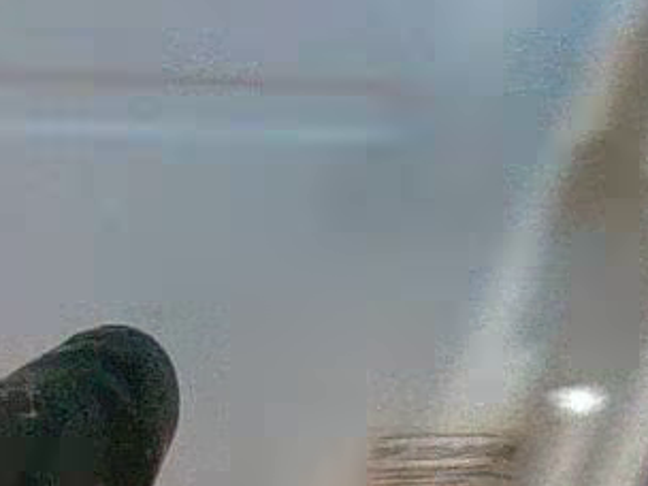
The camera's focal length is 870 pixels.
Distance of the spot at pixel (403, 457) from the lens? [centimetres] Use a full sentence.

From where the picture was taken, the spot at pixel (403, 457) is about 17.9 cm away.

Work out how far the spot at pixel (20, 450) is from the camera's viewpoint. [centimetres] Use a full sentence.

The depth of the spot at pixel (20, 450) is 7.0 cm.

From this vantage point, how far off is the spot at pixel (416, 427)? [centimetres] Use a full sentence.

Looking through the camera, the spot at pixel (416, 427) is about 17.6 cm away.

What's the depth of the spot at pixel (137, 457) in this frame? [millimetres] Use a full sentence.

From the viewpoint of this photo, the spot at pixel (137, 457) is 90 mm away.

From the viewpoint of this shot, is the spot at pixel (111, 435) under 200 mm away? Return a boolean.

True

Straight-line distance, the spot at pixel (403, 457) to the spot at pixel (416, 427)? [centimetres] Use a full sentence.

The actual distance between the spot at pixel (403, 457) and the spot at pixel (416, 427) is close to 0.8 cm.

